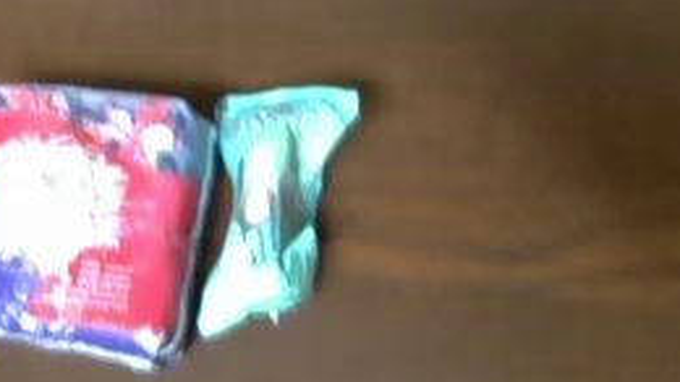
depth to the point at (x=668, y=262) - 41.3 cm.
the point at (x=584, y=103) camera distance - 44.3 cm.
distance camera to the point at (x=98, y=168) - 38.5 cm.
